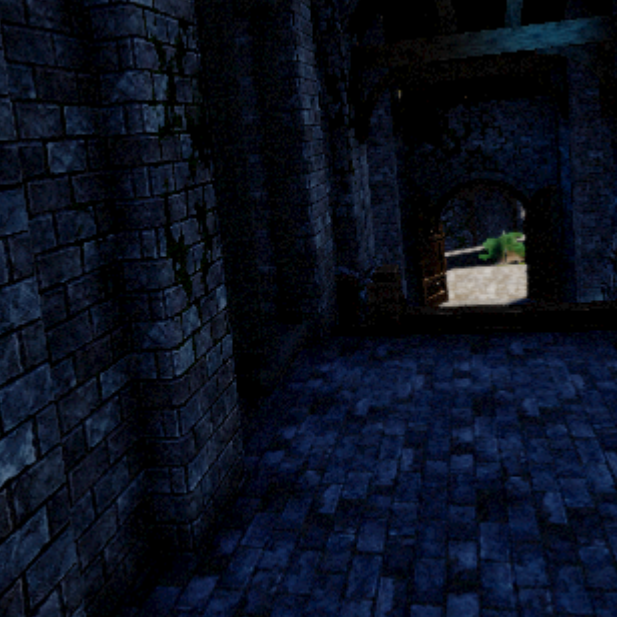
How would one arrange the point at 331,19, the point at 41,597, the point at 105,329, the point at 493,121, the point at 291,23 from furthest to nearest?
the point at 493,121 > the point at 331,19 > the point at 291,23 > the point at 105,329 > the point at 41,597

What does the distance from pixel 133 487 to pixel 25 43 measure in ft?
8.62

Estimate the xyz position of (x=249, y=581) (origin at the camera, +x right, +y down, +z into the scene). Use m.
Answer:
(-0.34, 1.55, 4.08)

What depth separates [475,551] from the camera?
411cm

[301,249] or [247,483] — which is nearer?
[247,483]

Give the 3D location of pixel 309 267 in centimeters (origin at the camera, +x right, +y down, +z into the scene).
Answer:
(2, -54, 765)

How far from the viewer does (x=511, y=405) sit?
5902mm

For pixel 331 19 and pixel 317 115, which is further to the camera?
pixel 331 19

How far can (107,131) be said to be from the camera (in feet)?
12.0

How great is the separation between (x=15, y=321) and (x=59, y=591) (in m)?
1.19

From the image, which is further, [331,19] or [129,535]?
[331,19]

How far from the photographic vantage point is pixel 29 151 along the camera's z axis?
121 inches

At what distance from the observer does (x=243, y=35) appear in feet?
20.1

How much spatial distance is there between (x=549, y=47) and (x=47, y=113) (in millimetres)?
9084

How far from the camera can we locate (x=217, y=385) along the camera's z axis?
465 centimetres

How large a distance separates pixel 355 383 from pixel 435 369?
0.87m

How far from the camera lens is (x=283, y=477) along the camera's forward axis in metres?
5.15

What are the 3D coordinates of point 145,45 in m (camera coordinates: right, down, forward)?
(-0.96, -1.56, 3.59)

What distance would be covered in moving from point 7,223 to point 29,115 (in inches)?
32.6

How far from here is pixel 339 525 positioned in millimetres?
4503

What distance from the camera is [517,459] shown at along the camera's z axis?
16.5 ft

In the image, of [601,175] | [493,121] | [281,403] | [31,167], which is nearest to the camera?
[31,167]

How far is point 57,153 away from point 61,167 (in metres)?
0.08
